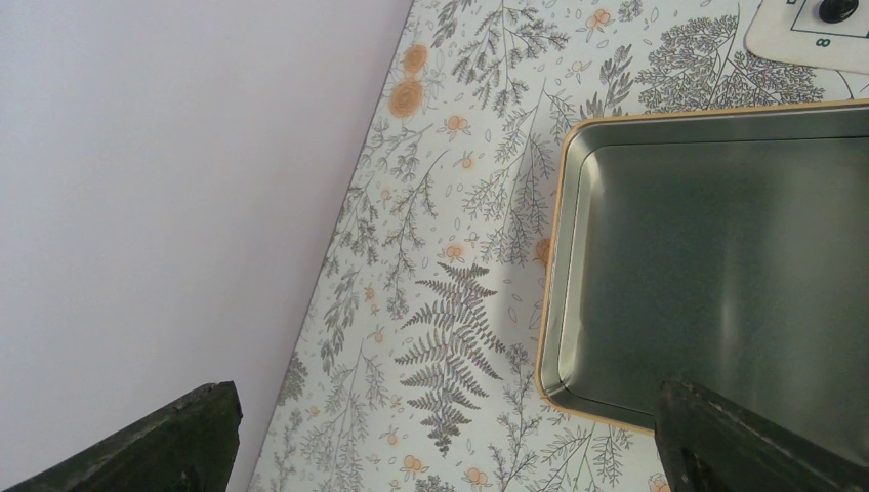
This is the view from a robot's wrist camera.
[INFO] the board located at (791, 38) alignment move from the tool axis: Right: 22.0 centimeters / up: 7.3 centimeters.
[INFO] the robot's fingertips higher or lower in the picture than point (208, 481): Higher.
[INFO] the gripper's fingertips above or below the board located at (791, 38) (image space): Below.
